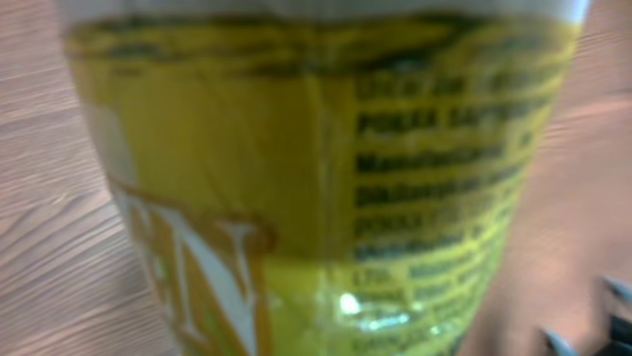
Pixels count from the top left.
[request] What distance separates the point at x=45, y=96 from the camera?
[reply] 337 millimetres
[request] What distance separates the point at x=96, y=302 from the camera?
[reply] 339 millimetres
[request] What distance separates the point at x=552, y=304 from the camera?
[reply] 553 millimetres
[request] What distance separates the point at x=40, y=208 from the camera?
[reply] 329 millimetres
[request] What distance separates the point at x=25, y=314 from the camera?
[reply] 319 millimetres
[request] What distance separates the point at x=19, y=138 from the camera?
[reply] 328 millimetres
